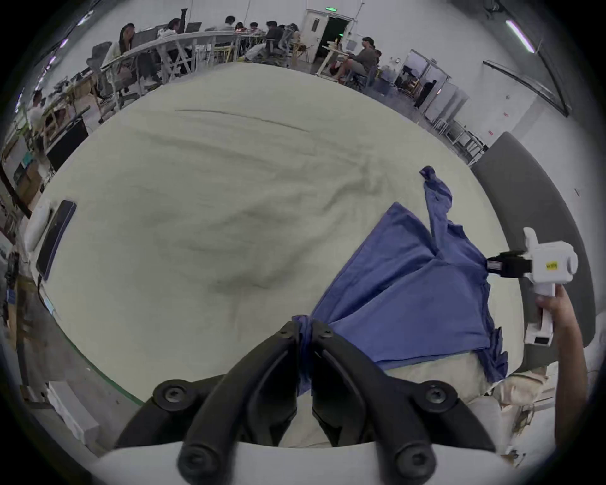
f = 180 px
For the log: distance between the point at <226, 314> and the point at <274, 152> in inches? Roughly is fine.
11
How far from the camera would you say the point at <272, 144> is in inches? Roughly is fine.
13
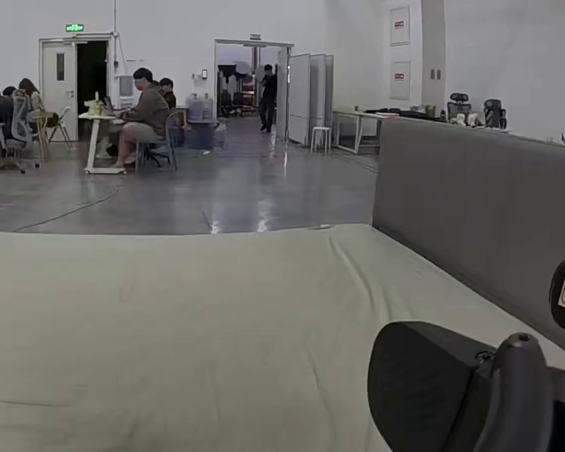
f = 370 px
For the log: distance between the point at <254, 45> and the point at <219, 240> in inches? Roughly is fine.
253
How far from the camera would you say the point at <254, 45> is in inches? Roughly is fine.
266
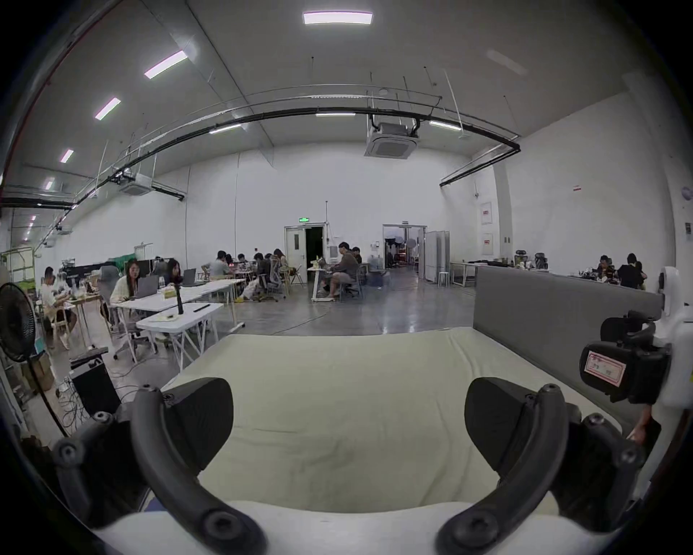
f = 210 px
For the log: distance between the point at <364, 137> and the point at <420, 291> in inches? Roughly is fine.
223
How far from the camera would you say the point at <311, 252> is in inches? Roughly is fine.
285
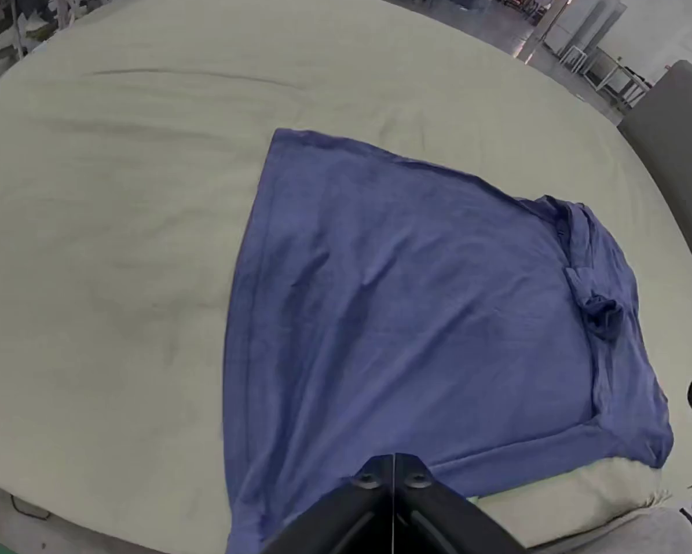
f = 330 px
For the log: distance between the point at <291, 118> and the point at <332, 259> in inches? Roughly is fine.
9
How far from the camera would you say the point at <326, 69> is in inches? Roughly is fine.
20
